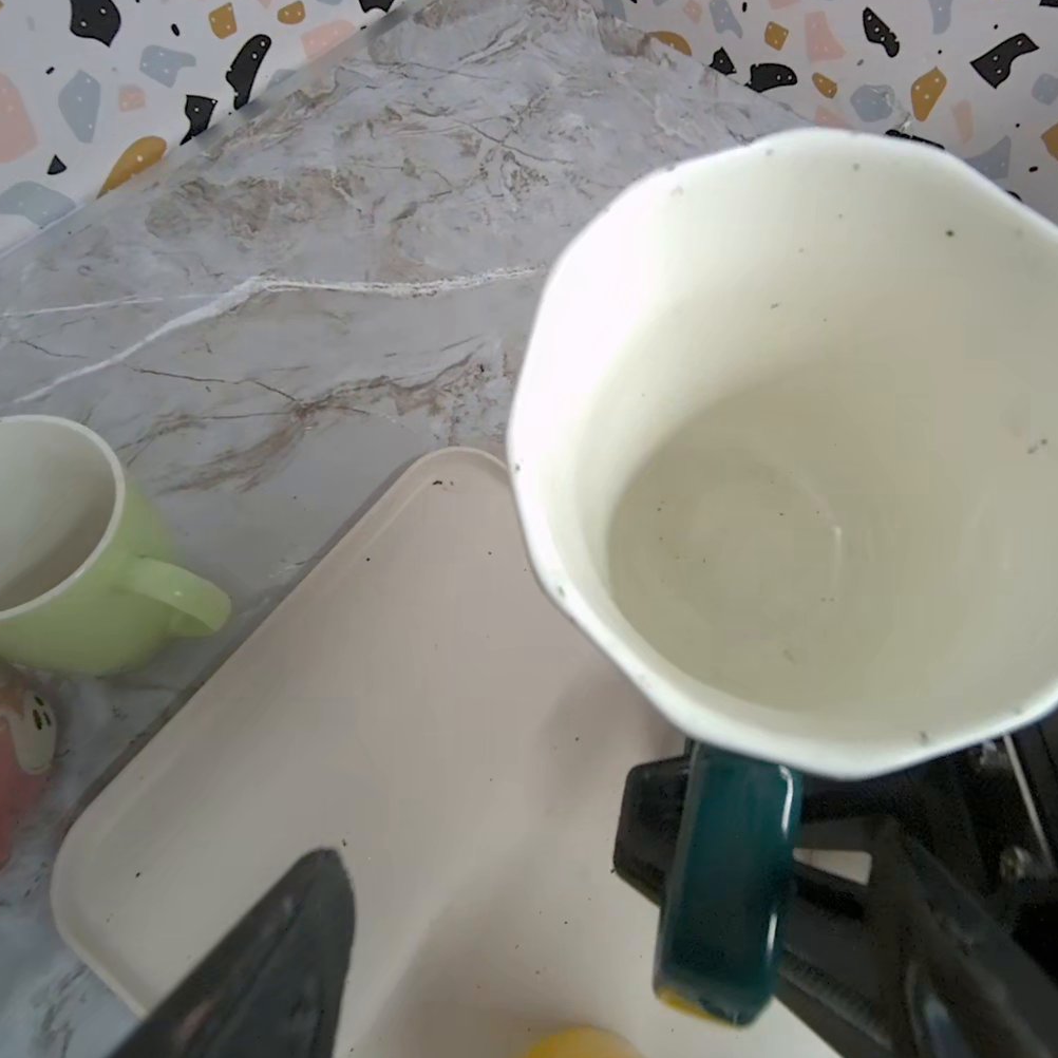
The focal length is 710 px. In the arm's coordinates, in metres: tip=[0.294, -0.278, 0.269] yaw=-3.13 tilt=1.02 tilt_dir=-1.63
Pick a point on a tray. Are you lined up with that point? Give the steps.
Tray: at (380, 696)
Spot straight below the gripper: (538, 934)
Error right in the image ≈ -0.082 m
Error up in the image ≈ 0.095 m
Image right, in the arm's axes = (cos(yaw), sin(yaw)) = (cos(-3.13), sin(-3.13)) = (-1.000, -0.012)
Image up, in the arm's axes = (-sin(yaw), cos(yaw)) = (0.012, -1.000)
Move = error right × image right + error up × image up = -0.082 × (-1.000, -0.012) + 0.095 × (0.012, -1.000) = (0.083, -0.094) m
Goal = tip + move = (0.294, -0.278) + (0.083, -0.094) = (0.377, -0.372) m
Distance to move = √(0.083² + (-0.094)²) = 0.125 m
Lined up (within 0.02 m)? 0.125 ≥ 0.02, so no
